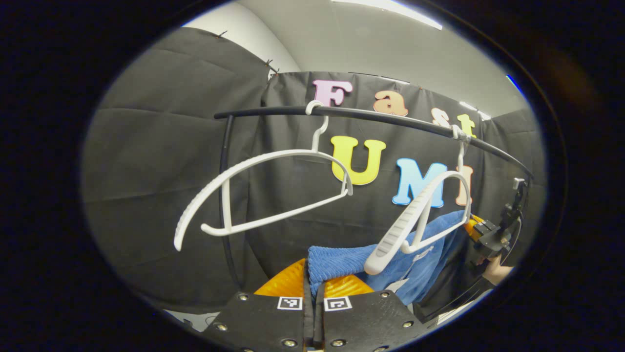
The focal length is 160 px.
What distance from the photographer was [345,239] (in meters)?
0.809

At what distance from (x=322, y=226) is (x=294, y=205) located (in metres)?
0.203

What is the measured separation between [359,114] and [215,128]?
0.743 m

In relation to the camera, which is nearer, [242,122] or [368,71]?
[242,122]

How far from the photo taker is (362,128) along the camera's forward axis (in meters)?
0.905

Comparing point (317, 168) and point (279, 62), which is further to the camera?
point (279, 62)

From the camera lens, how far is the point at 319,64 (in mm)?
2130

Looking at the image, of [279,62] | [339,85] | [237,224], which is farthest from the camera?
[279,62]

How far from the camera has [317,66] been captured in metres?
2.208

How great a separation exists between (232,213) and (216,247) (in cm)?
24.2

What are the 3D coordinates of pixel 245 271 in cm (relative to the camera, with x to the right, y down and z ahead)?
(-44.3, 71.1, 80.1)

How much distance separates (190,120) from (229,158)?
1.070 feet

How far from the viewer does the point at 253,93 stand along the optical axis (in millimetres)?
855

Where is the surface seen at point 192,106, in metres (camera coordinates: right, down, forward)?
(-0.571, -0.387, 0.500)

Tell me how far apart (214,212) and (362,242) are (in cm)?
83.1

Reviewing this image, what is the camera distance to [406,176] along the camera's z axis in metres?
0.817

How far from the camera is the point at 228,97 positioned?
68.9 cm

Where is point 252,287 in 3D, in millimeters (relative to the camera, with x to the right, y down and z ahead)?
(-435, 906, 804)

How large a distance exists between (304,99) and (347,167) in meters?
0.611

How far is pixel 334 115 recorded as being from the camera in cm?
21.9

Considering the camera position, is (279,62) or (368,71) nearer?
(279,62)

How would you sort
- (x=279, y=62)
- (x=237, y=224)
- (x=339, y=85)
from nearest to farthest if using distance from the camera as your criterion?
1. (x=237, y=224)
2. (x=339, y=85)
3. (x=279, y=62)

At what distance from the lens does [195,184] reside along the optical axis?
576 mm
